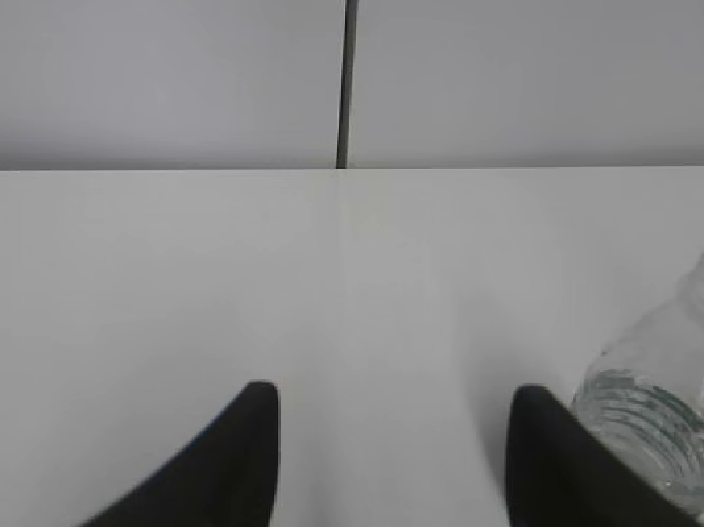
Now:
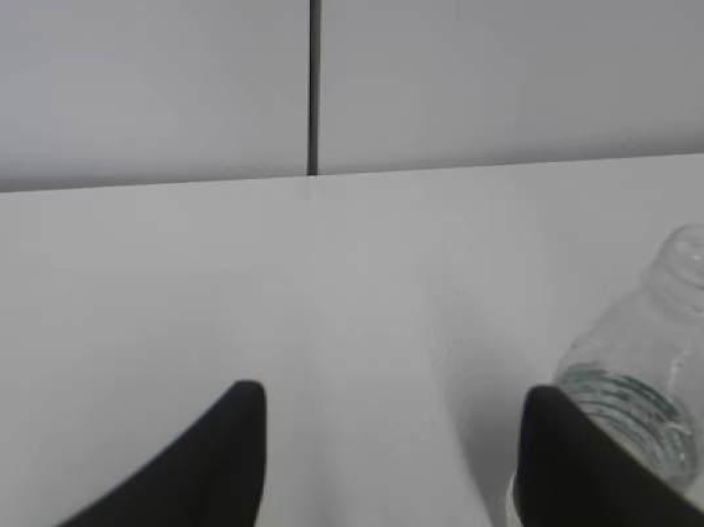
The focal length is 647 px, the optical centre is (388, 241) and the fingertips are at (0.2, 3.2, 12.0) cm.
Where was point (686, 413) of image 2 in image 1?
out of view
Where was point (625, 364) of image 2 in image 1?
[656, 373]
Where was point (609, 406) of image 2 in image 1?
[635, 414]
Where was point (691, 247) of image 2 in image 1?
out of view
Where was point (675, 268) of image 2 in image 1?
out of view
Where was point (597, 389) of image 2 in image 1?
[624, 396]
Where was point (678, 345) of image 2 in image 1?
out of view
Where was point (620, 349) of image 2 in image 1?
[652, 358]
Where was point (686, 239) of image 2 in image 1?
out of view
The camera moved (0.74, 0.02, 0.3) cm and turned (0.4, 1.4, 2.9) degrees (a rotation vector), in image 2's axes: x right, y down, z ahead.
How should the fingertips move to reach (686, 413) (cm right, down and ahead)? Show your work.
Match in image 1: out of view, so can't triangulate
Estimated depth: about 21.5 cm
Right of the camera: about 9.8 cm
Down from the camera: about 5.6 cm
From the fingertips = (right, down, depth) - fingertips = (9.8, 5.6, 21.5) - (0.2, 3.2, 12.0) = (9.6, 2.4, 9.5) cm
If I closed now, would that point be between the fingertips? no
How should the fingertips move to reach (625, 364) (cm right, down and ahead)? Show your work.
Match in image 1: (656, 373)
Lens distortion: small
With the camera's turn undone = (656, 373) rotated by (-0.4, -1.4, -2.9) degrees = (644, 363)
Shift in x = 644 - 625 = 19 px
Pixels from centre = 644 - 388 = 256 px
Depth = (focal length * move right - pixels from centre * move ahead) / shift = (647 * 0.74 - 256 * 0.3) / 19 = (478.78 - 76.8) / 19 = 401.98 / 19 = 21.2 cm
Right of the camera = (x - centre x) * depth / focal length = (625 - 388) * 21.2 / 647 = 7.8 cm
Down from the camera = (y - centre y) * depth / focal length = (364 - 241) * 21.2 / 647 = 4.0 cm
From the fingertips = (right, down, depth) - fingertips = (7.8, 4.0, 21.2) - (0.2, 3.2, 12.0) = (7.6, 0.8, 9.2) cm
If I closed now, would that point be between the fingertips? no
